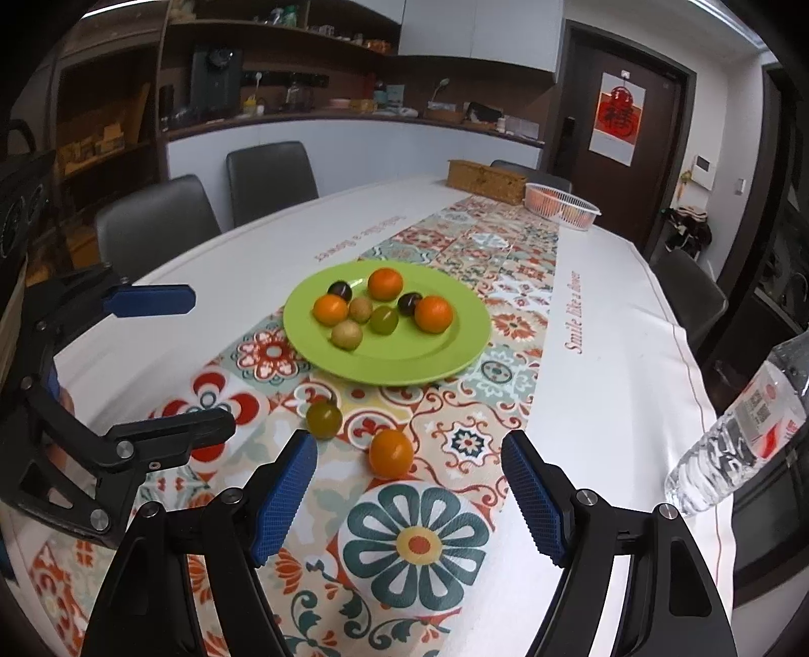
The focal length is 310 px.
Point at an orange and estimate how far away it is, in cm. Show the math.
Pixel: (392, 450)
Endpoints: (368, 454), (413, 454)
Size in the image = 413 - 368 = 45 px
Actual size ≈ 3.0 cm
Depth = focal length · actual size / size in the image = 310 · 3.0 / 45 = 20.7 cm
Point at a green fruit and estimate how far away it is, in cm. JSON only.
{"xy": [383, 318], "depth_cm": 30.5}
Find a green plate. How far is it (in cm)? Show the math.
Pixel: (408, 357)
Endpoints: (283, 312), (489, 333)
Size in the image = √((489 - 283)² + (333 - 312)²) = 207 px
Actual size ≈ 21.3 cm
Depth = focal length · actual size / size in the image = 310 · 21.3 / 207 = 31.9 cm
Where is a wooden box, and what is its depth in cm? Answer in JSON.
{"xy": [470, 176], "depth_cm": 89.9}
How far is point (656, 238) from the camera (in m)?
1.57
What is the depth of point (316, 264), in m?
0.43
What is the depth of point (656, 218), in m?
1.53
